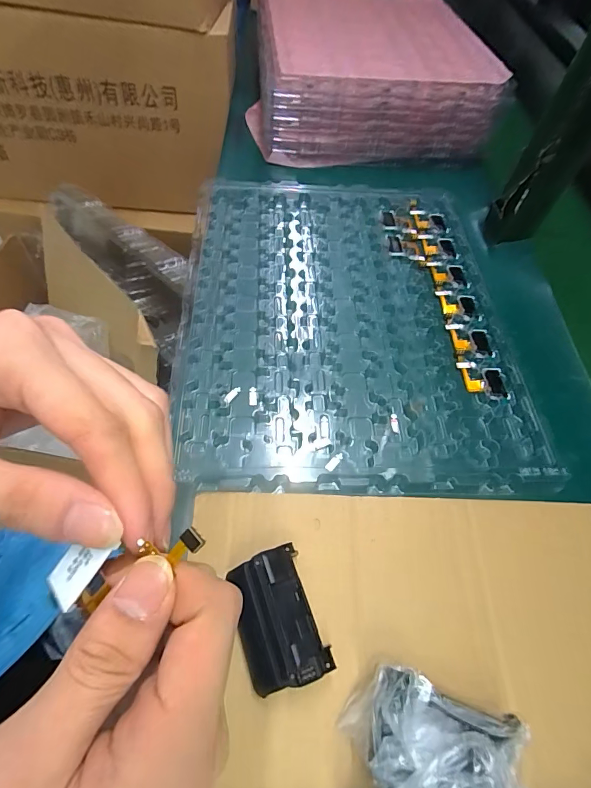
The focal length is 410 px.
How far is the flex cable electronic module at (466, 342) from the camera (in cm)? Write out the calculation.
Edges: (446, 325), (492, 355)
Physical size ~ 5.1 cm
Apparent size = sqrt((492 - 446)**2 + (355 - 325)**2) = 55 px
Distance = focal length * physical size / apparent size = 410 * 5.1 / 55 = 38.0 cm
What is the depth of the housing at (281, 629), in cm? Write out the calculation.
Edges: (254, 555), (300, 687)
Physical size ~ 8.3 cm
Apparent size = sqrt((300 - 254)**2 + (687 - 555)**2) = 140 px
Distance = focal length * physical size / apparent size = 410 * 8.3 / 140 = 24.3 cm
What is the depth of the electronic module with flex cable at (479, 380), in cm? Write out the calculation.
Edges: (457, 357), (509, 397)
Physical size ~ 5.7 cm
Apparent size = sqrt((509 - 457)**2 + (397 - 357)**2) = 66 px
Distance = focal length * physical size / apparent size = 410 * 5.7 / 66 = 35.4 cm
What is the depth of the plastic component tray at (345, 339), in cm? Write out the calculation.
Edges: (176, 475), (568, 475)
Physical size ~ 37.8 cm
Apparent size = 568 - 176 = 392 px
Distance = focal length * physical size / apparent size = 410 * 37.8 / 392 = 39.5 cm
